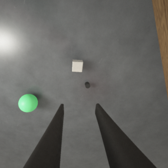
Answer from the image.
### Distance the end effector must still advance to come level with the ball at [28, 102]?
That'd be 12.9 cm.

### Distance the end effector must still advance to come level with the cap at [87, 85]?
That'd be 16.1 cm.

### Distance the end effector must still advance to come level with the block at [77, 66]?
That'd be 15.3 cm.

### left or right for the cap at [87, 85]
The answer is right.

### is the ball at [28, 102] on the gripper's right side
No

